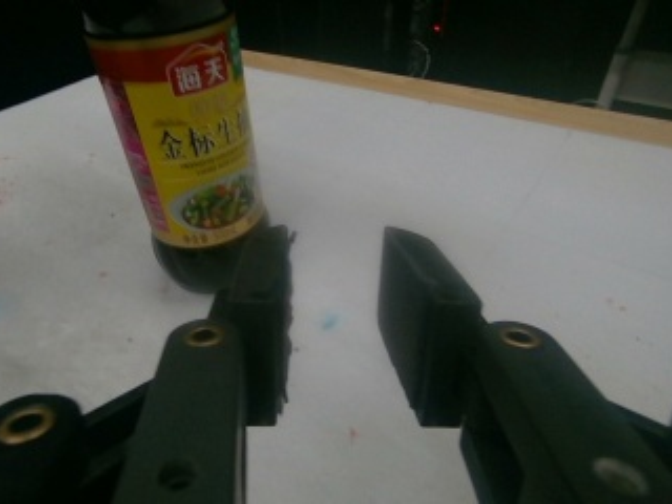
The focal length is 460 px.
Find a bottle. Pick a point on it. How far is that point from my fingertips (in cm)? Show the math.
Where the fingertips would meet: pixel (335, 278), depth: about 11.2 cm
Bottle: pixel (162, 43), depth: about 16.6 cm
Ahead = object depth - fingertip depth = 16.6 - 11.2 = 5.4 cm
Right of the fingertips: about -5.9 cm
Down from the fingertips: about -8.3 cm
Total distance = sqrt(ahead^2 + right^2 + down^2) = sqrt(5.4^2 + (-5.9)^2 + (-8.3)^2) = 11.5 cm
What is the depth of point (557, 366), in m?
0.064
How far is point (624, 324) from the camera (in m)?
0.212
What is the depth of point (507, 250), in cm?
25.8
